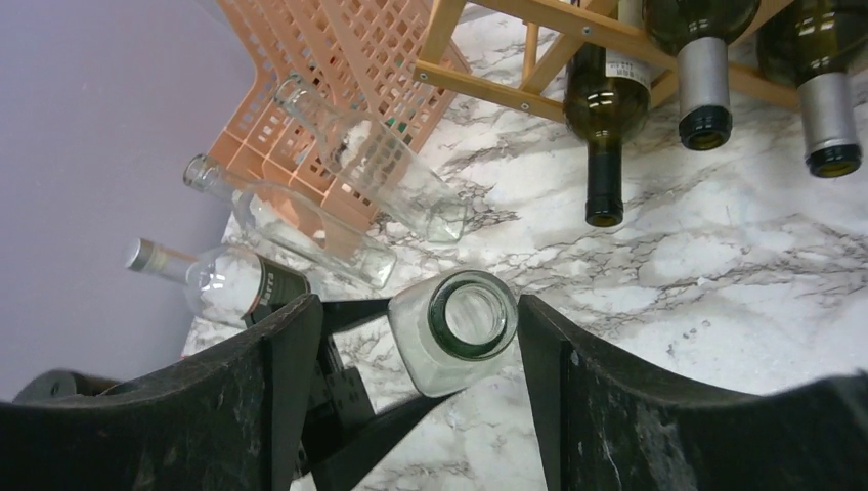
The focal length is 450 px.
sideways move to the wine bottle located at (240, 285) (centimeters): left 21.2
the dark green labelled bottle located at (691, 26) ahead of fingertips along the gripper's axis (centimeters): 22.4
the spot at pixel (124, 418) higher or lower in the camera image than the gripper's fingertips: lower
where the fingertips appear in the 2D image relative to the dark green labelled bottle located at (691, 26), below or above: below
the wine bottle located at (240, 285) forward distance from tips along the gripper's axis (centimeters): 20.3
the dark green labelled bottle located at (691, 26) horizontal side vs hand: right
